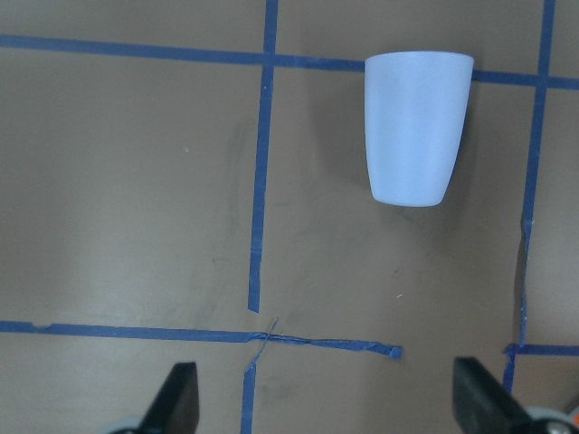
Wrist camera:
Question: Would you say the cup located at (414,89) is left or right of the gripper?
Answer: Right

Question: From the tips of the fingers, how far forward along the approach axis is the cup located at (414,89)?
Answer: 5.9 in

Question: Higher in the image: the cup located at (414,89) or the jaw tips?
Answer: The cup located at (414,89)

